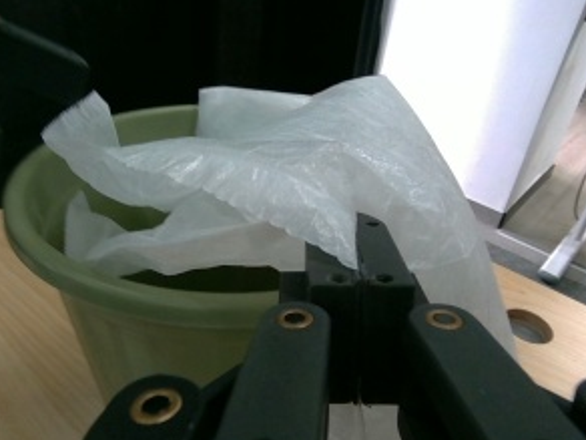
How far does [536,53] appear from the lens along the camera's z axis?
58.43 inches

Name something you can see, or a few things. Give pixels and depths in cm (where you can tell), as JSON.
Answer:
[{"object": "bag", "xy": [281, 183]}, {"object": "bucket", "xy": [121, 314], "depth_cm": 16.1}]

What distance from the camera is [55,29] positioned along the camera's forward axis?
1.117 metres

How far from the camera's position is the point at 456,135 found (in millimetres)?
1754

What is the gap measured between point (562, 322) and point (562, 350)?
45mm

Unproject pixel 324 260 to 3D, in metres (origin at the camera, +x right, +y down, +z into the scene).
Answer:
(0.007, 0.009, 0.093)

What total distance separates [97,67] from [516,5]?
1368 mm

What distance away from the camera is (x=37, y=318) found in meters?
0.399

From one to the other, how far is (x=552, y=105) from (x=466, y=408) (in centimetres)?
189.2

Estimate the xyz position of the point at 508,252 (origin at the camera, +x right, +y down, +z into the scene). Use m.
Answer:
(0.836, 0.124, 1.664)

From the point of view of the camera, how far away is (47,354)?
1.201ft

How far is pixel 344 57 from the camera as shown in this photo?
150.1 cm

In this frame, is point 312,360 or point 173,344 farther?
point 173,344

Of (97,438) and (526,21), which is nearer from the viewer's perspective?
(97,438)

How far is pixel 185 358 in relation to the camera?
17.6 cm

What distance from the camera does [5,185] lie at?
1.208 meters

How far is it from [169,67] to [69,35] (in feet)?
1.114

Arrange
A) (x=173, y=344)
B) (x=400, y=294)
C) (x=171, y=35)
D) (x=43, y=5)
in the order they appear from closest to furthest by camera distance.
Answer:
(x=400, y=294) < (x=173, y=344) < (x=43, y=5) < (x=171, y=35)
